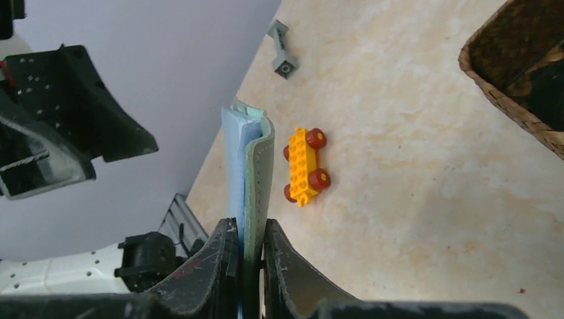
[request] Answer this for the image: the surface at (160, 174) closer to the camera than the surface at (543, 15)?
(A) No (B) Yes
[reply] A
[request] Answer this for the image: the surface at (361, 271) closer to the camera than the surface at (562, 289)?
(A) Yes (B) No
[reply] B
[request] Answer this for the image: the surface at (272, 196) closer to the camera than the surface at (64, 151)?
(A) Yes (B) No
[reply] B
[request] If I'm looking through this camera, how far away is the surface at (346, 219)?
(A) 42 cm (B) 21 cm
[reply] A
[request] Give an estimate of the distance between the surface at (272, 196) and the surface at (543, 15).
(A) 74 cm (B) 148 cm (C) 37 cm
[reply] C
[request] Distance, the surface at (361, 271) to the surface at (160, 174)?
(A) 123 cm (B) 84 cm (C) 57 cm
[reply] C
